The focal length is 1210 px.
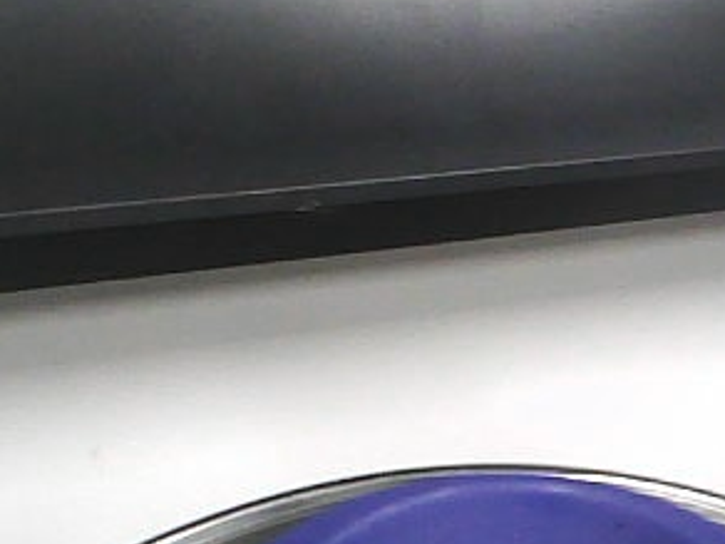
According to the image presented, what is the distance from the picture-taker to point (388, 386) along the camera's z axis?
0.434 metres

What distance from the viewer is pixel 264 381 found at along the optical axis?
1.381 feet

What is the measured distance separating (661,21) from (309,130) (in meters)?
0.124

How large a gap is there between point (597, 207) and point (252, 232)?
10.5 cm

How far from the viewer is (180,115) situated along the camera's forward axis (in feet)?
1.119

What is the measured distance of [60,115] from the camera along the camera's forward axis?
1.097 feet

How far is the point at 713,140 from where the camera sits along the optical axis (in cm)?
37.7

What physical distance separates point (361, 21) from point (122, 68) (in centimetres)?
6.9

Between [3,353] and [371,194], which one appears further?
[3,353]

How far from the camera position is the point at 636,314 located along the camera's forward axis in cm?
45.2

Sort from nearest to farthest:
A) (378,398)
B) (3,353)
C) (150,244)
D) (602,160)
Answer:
1. (150,244)
2. (602,160)
3. (3,353)
4. (378,398)

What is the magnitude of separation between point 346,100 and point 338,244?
42 millimetres

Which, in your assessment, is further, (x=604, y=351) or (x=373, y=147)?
(x=604, y=351)

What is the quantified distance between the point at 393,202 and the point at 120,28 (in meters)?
0.087

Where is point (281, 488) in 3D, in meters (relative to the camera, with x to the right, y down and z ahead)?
(-0.028, 0.076, 0.432)

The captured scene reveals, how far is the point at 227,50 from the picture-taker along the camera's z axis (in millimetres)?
350

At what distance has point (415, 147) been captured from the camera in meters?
0.354

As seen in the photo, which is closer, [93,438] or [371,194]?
[371,194]

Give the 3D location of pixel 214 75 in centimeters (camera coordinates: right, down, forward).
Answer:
(-4.0, -5.4, 34.7)

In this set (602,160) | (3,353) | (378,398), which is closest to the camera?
(602,160)

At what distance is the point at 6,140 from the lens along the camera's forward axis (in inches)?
12.96

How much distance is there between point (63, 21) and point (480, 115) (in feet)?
0.386

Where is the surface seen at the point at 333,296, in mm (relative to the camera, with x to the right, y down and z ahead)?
(-10, 9, 420)
